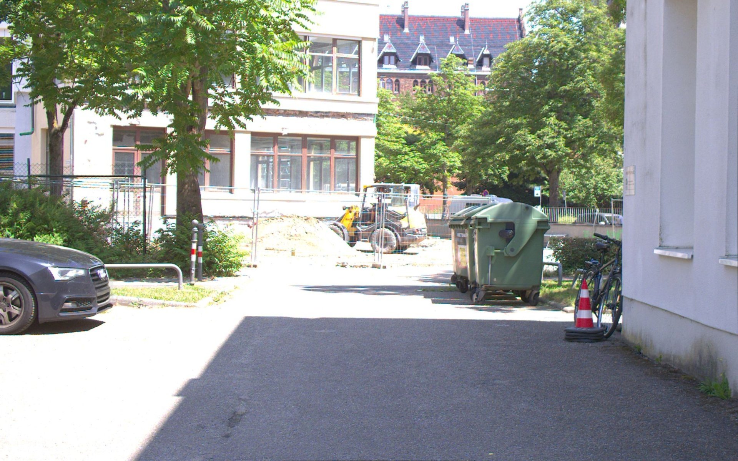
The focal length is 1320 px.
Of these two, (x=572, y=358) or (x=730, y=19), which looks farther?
(x=572, y=358)

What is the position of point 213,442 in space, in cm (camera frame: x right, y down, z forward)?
(-93, 131, 802)

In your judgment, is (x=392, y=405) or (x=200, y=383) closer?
(x=392, y=405)

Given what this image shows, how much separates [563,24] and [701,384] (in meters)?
56.2

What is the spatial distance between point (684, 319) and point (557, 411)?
2.45 metres

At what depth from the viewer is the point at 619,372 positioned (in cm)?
1142

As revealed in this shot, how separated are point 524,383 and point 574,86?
2167 inches

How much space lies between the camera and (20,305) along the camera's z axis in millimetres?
13616

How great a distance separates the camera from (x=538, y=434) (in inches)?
329

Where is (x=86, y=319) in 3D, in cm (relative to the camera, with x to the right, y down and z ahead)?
(-293, 97, 1380)

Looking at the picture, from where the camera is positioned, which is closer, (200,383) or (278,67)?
(200,383)

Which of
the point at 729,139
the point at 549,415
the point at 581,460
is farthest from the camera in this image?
the point at 729,139

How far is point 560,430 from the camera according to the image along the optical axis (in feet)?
28.0

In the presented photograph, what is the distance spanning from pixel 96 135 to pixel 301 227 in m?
10.8

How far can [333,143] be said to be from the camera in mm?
60676

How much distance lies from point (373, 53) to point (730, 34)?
1851 inches

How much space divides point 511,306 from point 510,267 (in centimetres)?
56

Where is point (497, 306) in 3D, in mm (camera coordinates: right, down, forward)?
(1835, 1123, 18397)

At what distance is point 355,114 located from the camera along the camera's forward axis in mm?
56272

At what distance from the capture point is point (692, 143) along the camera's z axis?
11740 mm

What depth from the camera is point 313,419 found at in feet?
29.4

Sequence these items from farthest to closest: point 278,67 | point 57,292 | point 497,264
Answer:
point 278,67
point 497,264
point 57,292

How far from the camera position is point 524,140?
64043 mm
